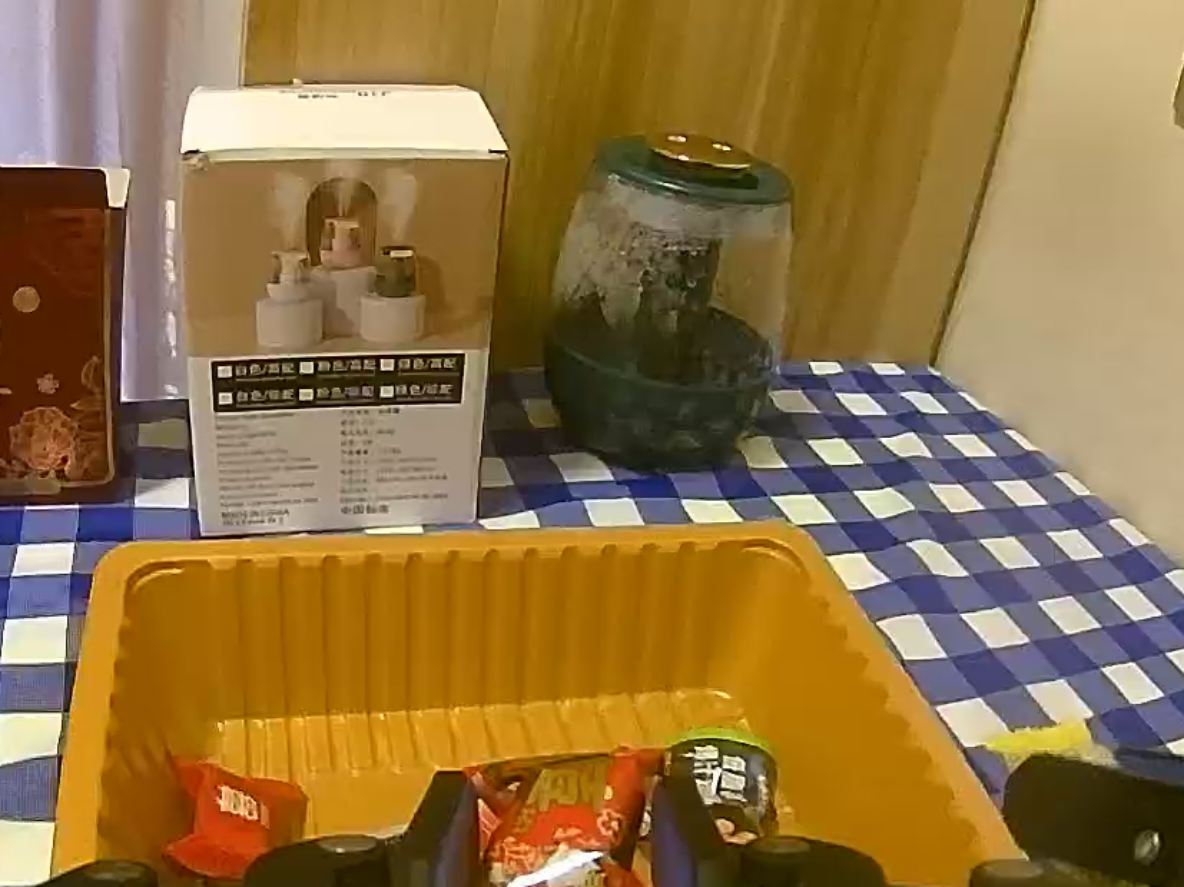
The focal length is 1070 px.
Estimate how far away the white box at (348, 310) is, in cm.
46.1
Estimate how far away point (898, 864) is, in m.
0.333
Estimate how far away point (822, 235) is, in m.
0.680
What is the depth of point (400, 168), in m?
0.406
